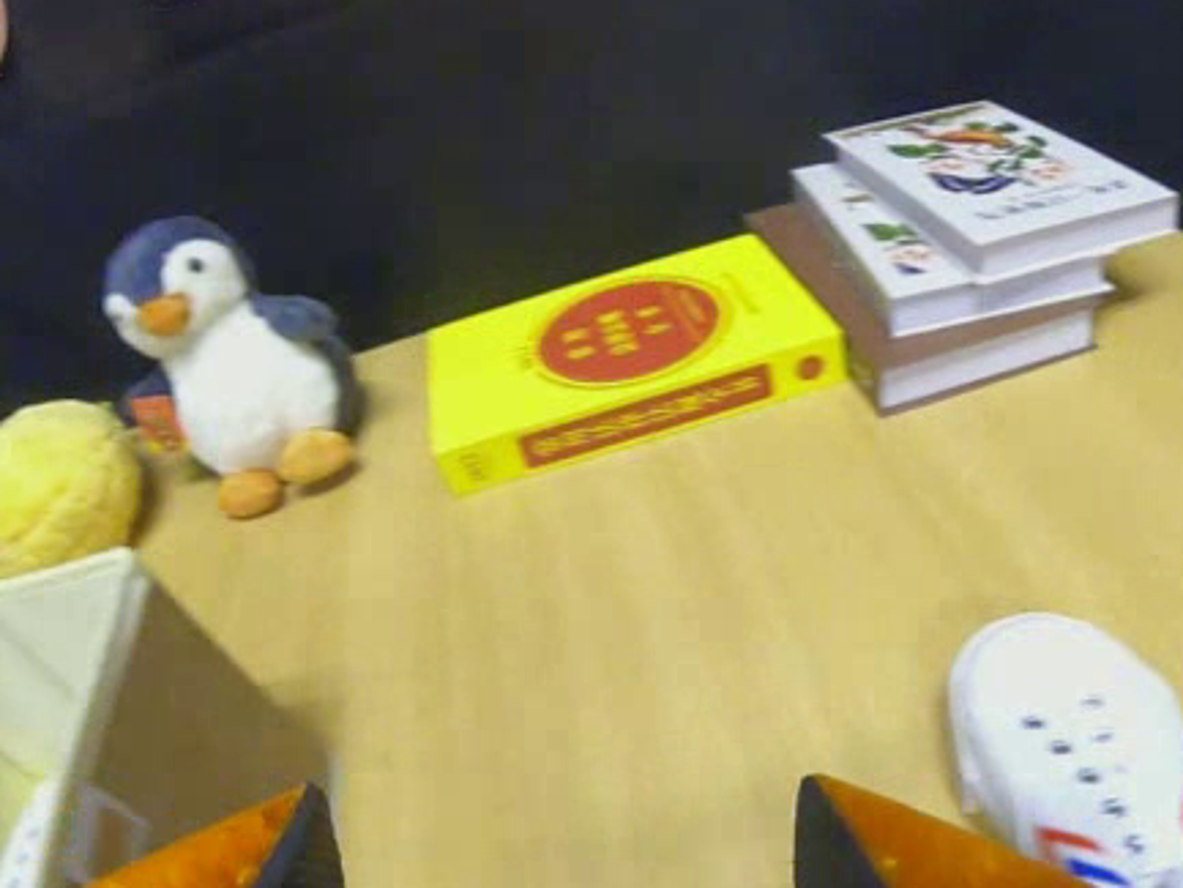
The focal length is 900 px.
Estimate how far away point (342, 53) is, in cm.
70.9
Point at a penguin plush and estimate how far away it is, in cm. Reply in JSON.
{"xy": [252, 356], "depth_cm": 58.0}
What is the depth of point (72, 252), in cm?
81.6
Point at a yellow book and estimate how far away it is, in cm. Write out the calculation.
Position in the image: (689, 337)
Opposite edges: (429, 417), (814, 300)
Size in the image = √((814 - 429)² + (417 - 300)²) = 402 px
Physical size ≈ 27.1 cm
Distance = focal length · physical size / size in the image = 900 · 27.1 / 402 = 60.7 cm
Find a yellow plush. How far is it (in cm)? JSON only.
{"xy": [45, 487], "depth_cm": 55.2}
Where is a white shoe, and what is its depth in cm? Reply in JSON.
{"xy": [1088, 788], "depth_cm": 23.7}
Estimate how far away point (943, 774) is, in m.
0.307
